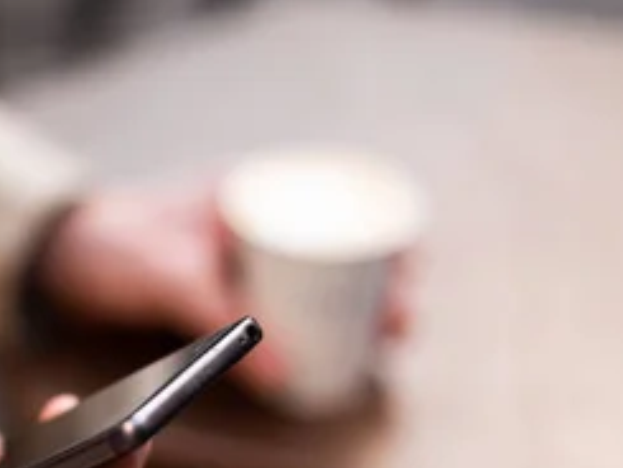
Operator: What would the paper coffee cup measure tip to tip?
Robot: around 9.6 centimetres
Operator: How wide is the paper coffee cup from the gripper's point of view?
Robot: around 6.5 centimetres
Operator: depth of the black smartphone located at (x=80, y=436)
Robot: around 64.1 centimetres
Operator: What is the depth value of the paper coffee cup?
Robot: around 85.4 centimetres
